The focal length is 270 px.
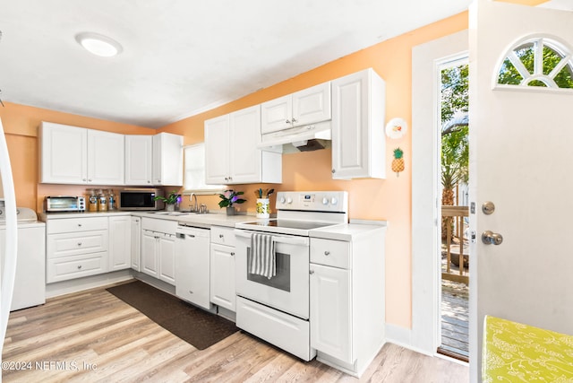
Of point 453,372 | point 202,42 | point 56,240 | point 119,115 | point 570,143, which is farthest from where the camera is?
point 119,115

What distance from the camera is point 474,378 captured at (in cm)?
140

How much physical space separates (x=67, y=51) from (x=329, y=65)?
2328 mm

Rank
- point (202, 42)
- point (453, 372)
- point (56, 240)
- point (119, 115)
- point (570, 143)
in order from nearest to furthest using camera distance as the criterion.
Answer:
1. point (570, 143)
2. point (453, 372)
3. point (202, 42)
4. point (56, 240)
5. point (119, 115)

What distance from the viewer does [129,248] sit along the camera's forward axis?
3.96 m

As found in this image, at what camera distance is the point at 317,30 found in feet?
6.88

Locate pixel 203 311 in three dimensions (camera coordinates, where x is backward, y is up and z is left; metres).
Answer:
(-2.83, -1.25, 0.86)

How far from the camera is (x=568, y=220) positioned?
1.29 metres

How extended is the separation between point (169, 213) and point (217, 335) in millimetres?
2183

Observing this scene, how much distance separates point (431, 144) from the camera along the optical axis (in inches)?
79.6

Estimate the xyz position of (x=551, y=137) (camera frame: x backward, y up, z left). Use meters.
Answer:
(-1.31, 0.26, -1.28)

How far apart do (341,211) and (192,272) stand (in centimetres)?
171

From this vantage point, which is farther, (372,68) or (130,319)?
(130,319)

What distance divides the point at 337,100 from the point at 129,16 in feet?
5.30

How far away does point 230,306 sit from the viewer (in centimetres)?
249

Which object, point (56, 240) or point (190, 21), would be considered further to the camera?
point (56, 240)

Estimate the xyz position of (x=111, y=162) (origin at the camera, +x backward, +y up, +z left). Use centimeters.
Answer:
(-417, 44, 269)

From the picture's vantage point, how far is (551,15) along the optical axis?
1331 millimetres

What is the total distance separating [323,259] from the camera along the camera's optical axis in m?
1.86

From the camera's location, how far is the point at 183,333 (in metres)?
2.39

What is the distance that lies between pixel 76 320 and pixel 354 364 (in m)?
2.63

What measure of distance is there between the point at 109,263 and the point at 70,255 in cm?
47

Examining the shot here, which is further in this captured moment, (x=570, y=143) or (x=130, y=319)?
(x=130, y=319)
